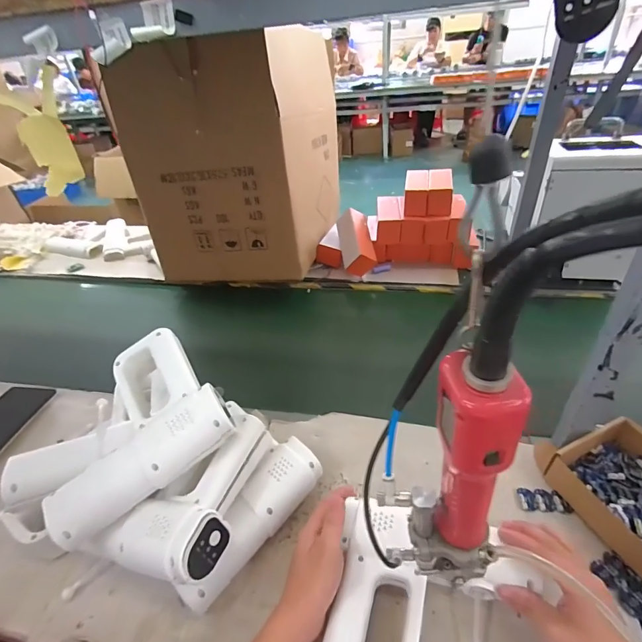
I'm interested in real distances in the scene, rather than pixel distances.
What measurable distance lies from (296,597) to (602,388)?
416 mm

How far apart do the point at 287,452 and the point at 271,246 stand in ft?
1.666

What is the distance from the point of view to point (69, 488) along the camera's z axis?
1.370 feet

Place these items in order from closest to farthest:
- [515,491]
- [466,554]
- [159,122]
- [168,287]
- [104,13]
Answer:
[466,554] < [104,13] < [515,491] < [159,122] < [168,287]

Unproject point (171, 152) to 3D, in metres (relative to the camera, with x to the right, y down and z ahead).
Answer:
(-0.316, -0.357, 0.813)

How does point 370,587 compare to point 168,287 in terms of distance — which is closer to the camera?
point 370,587

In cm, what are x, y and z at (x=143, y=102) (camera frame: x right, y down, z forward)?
(-34.5, -42.6, 74.8)

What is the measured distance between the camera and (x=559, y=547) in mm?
375

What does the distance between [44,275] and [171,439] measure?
1.053 m

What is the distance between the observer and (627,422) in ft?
1.706

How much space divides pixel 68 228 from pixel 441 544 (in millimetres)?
1593

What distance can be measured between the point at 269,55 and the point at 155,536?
2.532ft

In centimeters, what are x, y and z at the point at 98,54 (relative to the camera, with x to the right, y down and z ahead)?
(-20.5, -24.6, 35.4)

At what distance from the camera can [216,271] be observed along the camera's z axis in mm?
945

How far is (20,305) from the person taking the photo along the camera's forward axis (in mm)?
1249

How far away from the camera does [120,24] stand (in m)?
0.359

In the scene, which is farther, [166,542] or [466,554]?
[166,542]

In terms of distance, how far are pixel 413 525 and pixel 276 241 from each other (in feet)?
2.295

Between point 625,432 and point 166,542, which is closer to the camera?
point 166,542

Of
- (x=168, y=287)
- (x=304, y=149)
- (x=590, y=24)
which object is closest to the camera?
(x=590, y=24)

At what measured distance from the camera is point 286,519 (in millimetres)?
502

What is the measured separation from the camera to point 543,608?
1.140 ft

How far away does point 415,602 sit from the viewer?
14.93 inches
